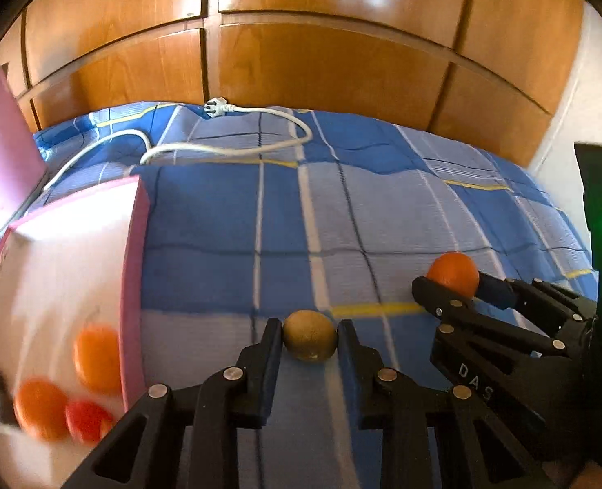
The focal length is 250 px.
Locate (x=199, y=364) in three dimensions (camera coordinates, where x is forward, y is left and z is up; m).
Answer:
(0.115, 0.055, -0.063)

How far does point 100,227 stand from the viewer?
0.532 feet

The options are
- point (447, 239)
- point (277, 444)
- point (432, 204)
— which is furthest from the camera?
point (432, 204)

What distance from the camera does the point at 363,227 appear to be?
0.641 ft

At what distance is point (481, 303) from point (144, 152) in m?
0.381

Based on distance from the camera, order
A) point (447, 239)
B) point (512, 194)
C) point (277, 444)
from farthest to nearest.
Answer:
1. point (512, 194)
2. point (447, 239)
3. point (277, 444)

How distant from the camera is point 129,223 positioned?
134mm

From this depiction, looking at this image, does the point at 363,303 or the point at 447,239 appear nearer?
the point at 363,303

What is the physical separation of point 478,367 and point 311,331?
0.073 metres

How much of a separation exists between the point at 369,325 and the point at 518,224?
0.265 meters

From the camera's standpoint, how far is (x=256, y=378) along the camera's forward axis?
0.075m

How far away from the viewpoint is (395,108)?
361 mm

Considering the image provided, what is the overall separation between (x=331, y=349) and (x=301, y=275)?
61 mm

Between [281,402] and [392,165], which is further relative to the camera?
[392,165]

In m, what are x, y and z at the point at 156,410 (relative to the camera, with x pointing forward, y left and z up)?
(0.053, 0.044, -0.048)

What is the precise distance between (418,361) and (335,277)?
0.251 feet

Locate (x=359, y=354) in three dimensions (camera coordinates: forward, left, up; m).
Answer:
(0.088, -0.022, -0.042)

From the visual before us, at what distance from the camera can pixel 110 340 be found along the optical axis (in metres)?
0.090

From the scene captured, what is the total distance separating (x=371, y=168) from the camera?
251 millimetres

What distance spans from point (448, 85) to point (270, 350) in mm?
478

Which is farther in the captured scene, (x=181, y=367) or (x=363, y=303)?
(x=363, y=303)

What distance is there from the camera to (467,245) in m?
0.192

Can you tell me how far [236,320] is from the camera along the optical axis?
136 mm
